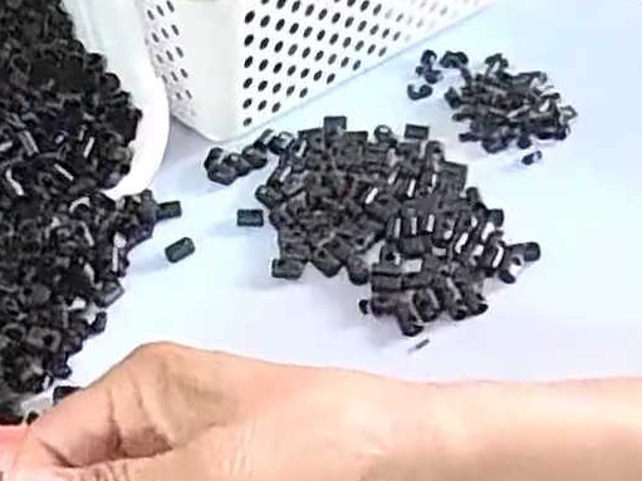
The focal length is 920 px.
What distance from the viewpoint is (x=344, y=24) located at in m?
0.55

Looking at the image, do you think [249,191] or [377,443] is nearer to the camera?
[377,443]

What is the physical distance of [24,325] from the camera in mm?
417

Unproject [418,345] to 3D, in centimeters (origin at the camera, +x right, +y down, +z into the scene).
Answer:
(4.5, 4.9, 44.1)

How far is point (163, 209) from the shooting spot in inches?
19.69

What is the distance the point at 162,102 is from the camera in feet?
1.63

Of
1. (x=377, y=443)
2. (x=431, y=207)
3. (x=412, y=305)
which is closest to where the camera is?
(x=377, y=443)

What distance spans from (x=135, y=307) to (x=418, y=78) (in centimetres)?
24.6

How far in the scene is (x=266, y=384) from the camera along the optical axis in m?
0.28

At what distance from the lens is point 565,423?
0.31 m

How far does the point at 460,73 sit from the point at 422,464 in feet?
1.17

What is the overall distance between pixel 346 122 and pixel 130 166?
5.55 inches

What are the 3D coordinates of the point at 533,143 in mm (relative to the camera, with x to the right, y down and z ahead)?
(122, -57, 547)

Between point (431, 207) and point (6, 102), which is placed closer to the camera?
point (6, 102)

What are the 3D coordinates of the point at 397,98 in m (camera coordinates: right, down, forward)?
(0.046, -0.088, 0.573)

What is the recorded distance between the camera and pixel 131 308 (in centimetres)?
45.1

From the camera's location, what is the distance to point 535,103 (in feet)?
1.87

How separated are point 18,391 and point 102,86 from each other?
17.3 centimetres

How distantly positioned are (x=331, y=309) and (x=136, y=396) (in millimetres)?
184

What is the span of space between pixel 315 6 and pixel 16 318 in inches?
9.49

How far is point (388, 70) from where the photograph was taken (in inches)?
23.44

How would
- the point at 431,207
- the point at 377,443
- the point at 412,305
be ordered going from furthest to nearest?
the point at 431,207 > the point at 412,305 > the point at 377,443
